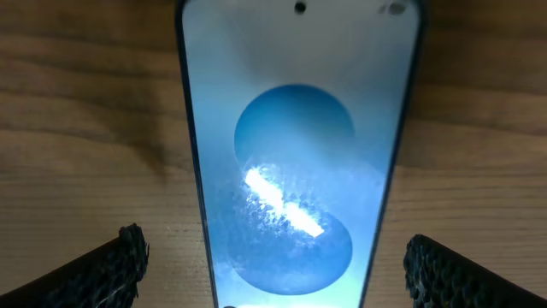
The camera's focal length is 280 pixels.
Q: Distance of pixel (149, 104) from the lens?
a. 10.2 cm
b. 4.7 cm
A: a
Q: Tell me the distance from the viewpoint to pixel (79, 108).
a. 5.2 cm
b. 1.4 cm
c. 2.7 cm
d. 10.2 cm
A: d
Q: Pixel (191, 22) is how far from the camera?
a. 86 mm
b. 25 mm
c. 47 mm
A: a
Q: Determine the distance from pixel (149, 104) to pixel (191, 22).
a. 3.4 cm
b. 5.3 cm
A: a
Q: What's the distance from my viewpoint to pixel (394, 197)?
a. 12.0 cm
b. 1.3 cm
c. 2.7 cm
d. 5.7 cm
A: a
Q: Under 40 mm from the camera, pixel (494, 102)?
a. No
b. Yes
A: a
